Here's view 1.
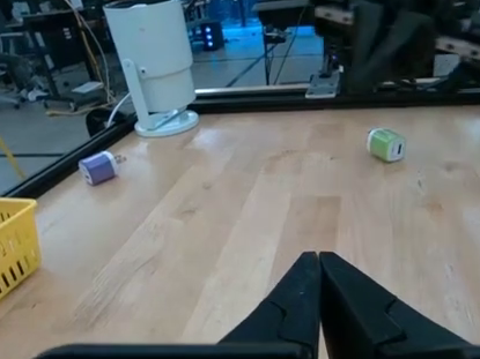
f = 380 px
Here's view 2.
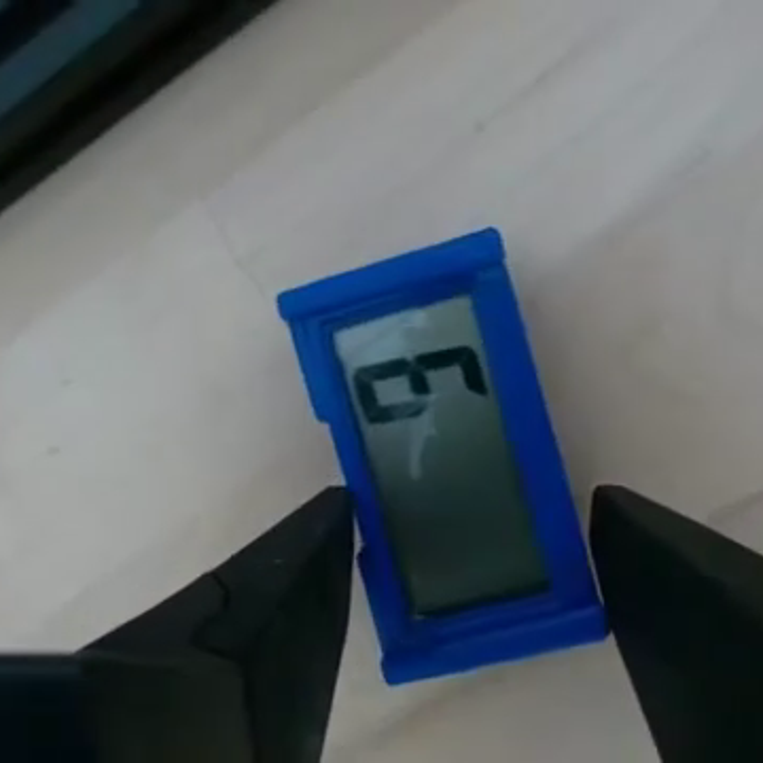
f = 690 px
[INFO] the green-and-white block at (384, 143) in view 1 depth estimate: 42 cm
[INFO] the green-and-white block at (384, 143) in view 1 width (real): 4 cm
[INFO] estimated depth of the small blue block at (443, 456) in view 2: 10 cm
